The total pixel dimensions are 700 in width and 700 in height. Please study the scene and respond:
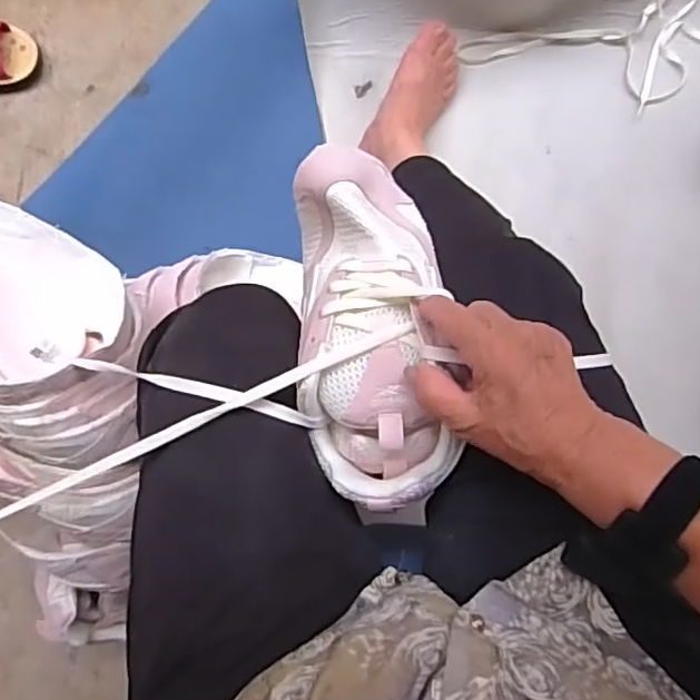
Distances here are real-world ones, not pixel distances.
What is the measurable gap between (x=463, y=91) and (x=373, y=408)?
1.779 ft

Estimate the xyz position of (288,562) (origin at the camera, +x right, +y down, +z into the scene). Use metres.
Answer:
(-0.036, 0.128, 0.401)

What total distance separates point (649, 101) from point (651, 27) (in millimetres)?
91

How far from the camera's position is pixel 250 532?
15.49 inches

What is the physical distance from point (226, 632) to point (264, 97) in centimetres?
62.7

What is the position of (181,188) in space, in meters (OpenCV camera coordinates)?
(-0.207, -0.199, 0.815)

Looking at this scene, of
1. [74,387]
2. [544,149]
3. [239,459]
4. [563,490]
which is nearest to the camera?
[563,490]

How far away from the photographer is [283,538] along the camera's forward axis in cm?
40.4

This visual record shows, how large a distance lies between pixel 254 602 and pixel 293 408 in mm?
117

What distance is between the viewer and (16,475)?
1.844 feet

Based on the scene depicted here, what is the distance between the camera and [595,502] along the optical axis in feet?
1.085

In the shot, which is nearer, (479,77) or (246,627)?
(246,627)

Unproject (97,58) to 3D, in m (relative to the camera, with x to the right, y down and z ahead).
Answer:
(-0.328, -0.380, 0.861)

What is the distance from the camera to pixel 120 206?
0.811 m

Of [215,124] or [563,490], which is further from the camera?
[215,124]

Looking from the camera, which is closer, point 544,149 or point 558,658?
point 558,658

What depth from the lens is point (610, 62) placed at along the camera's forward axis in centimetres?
79.1

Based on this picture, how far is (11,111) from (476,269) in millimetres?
729

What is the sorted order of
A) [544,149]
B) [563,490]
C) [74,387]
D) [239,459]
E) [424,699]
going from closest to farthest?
[424,699], [563,490], [239,459], [74,387], [544,149]

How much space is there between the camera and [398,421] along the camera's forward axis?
41.1 cm

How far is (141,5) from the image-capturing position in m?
0.851

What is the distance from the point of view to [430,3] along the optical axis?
2.611 feet

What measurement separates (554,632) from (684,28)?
763 mm
